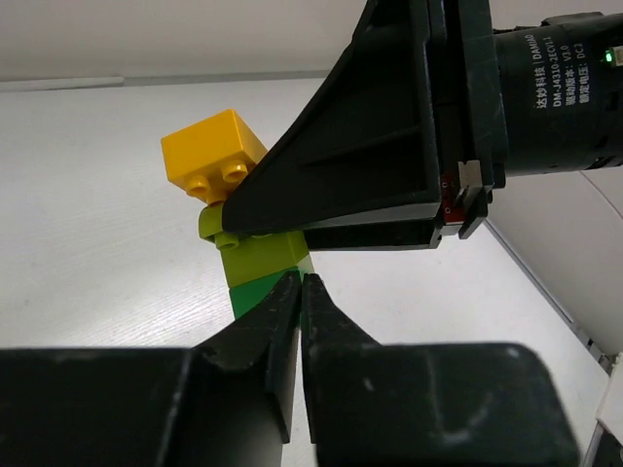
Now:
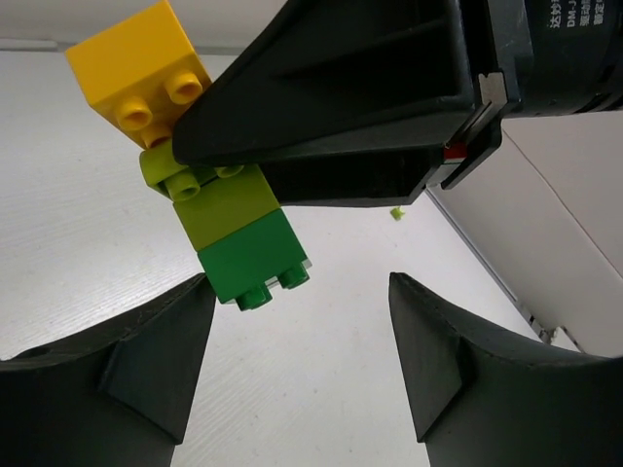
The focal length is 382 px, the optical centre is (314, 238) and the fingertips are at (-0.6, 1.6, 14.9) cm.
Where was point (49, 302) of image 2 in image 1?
[113, 313]
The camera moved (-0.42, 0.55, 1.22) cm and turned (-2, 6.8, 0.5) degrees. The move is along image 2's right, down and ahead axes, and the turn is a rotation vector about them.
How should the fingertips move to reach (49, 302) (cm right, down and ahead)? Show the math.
In image 1: (113, 313)
Lens distortion: small
Corrected for the turn = (113, 313) rotated by (2, -6.8, -0.5) degrees = (53, 306)
Shift in x = 53 − 49 = 4 px, too small to triangulate
Depth by eye ≈ 29.0 cm
Right of the camera ≈ -20.4 cm
Down from the camera ≈ 4.9 cm
From the fingertips = (right, down, depth) − fingertips = (-20.4, 4.9, 29.0) − (-0.6, 1.6, 14.9) = (-19.8, 3.3, 14.1) cm
If I closed now, would that point be between the fingertips? no
